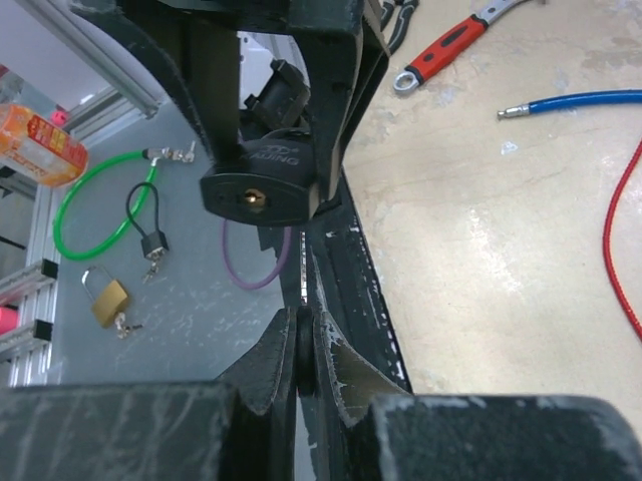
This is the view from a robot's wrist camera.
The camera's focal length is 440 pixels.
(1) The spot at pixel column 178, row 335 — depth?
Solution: 21.7 inches
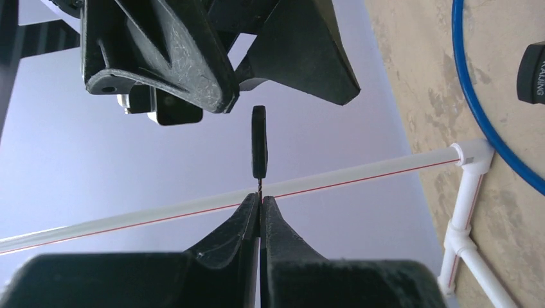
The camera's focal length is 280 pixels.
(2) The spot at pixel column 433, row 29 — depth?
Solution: 18.4 inches
